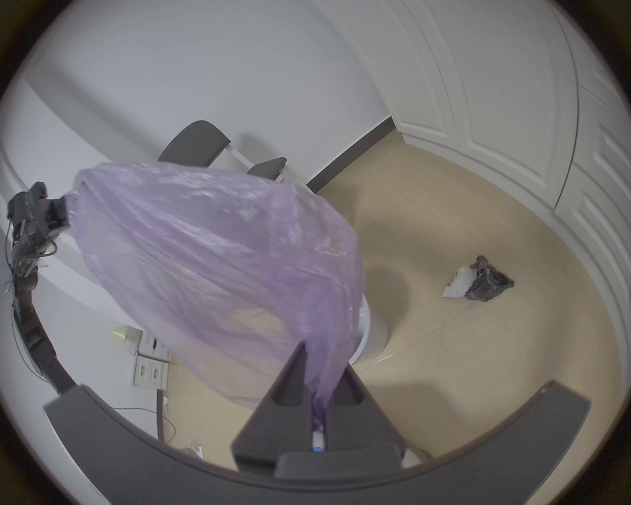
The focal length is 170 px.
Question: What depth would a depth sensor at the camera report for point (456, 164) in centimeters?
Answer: 54.2 centimeters, roughly.

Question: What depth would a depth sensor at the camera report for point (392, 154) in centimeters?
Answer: 81.7 centimeters, roughly.

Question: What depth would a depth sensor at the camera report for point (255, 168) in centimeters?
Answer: 62.5 centimeters, roughly.

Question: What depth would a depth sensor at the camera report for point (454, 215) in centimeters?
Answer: 48.3 centimeters, roughly.

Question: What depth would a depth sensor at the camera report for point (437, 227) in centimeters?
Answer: 51.0 centimeters, roughly.

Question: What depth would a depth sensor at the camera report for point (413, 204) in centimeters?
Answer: 61.1 centimeters, roughly.

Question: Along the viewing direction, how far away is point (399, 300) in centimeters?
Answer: 49.1 centimeters or so.

